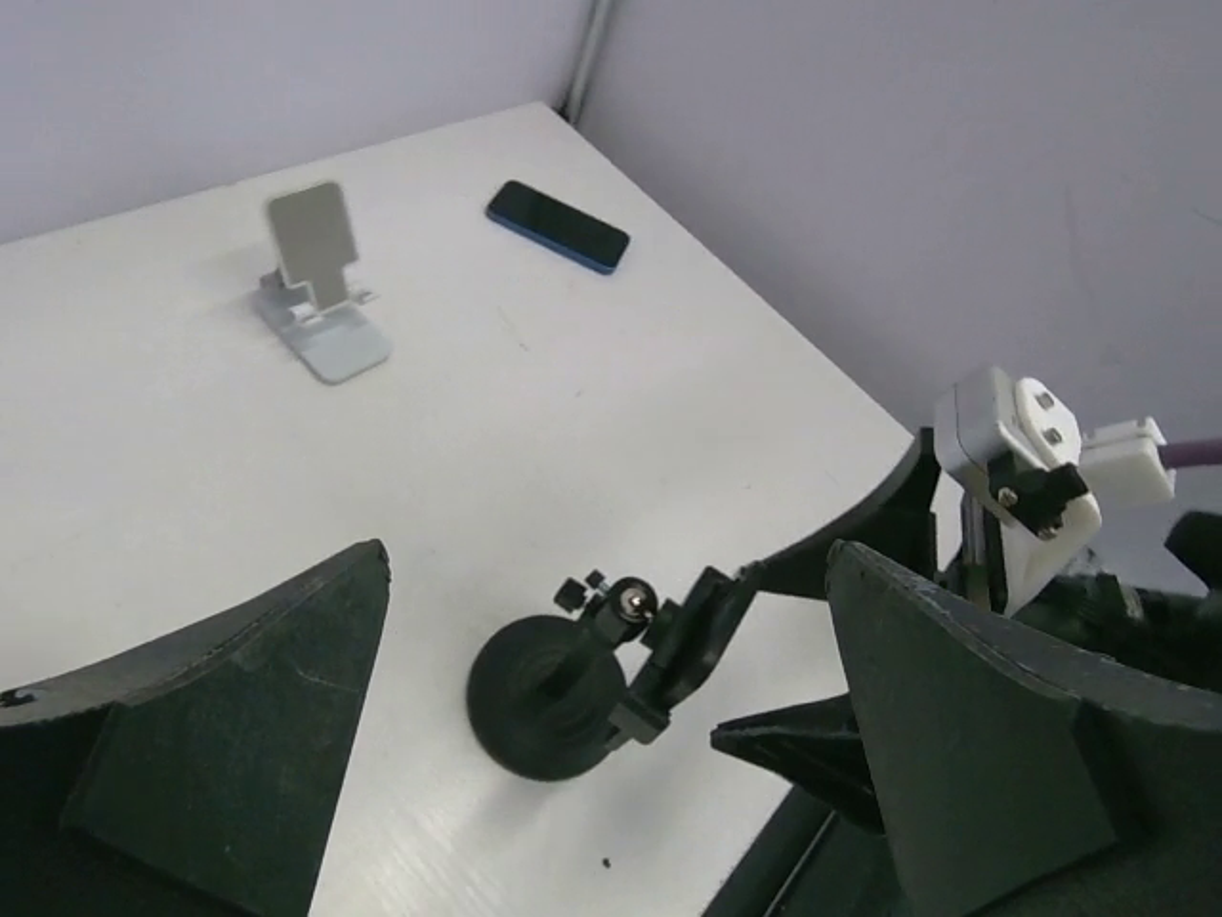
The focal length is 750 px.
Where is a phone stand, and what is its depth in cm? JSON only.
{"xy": [308, 304], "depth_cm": 57.3}
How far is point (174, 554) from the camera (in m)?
0.49
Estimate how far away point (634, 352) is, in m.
0.73
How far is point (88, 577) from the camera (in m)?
0.46
